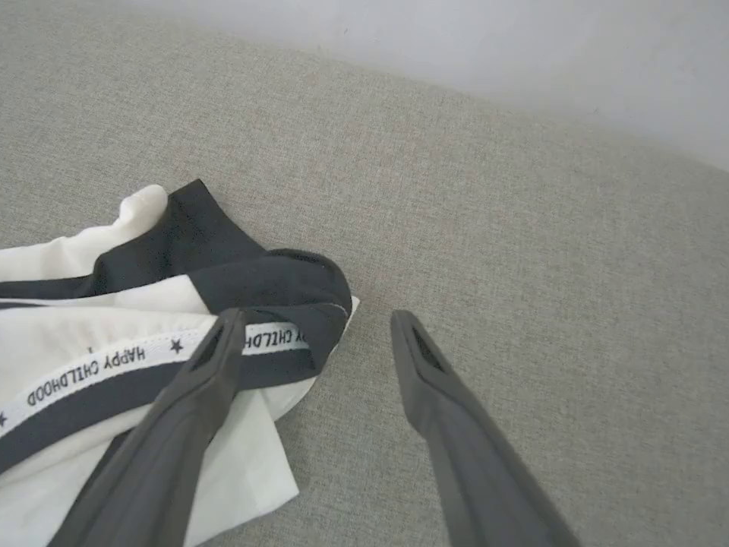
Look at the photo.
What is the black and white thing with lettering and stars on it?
A crumpled piece of clothing
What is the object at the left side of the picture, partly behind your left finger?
It is a black and white fabric garment.
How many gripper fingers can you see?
There are two gripper fingers in view.
Need depth of the spot @ column 138, row 357 from the camera. Measure in millimeters. A rough figure will do. Reply in plain English.
The spot @ column 138, row 357 lies at roughly 118 millimetres from the camera.
